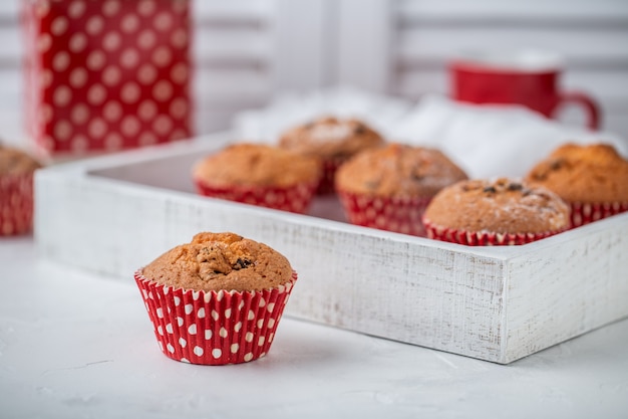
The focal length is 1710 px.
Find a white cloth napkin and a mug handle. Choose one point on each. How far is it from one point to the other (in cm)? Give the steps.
White cloth napkin: pixel (432, 127), depth ≈ 110.3 cm
Mug handle: pixel (584, 103), depth ≈ 115.1 cm
Gap in the image plane ≈ 10.7 cm
Depth gap = 115.1 - 110.3 = 4.8 cm
Distance = √(gap in the image plane² + depth gap²) = √(10.7² + 4.8²) = 11.7 cm
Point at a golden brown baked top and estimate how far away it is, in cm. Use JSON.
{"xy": [220, 264], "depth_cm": 82.6}
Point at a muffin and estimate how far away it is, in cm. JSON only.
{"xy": [217, 298], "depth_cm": 81.2}
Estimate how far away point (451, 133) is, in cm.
109.3
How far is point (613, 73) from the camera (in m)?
1.367
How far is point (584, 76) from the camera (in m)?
1.370
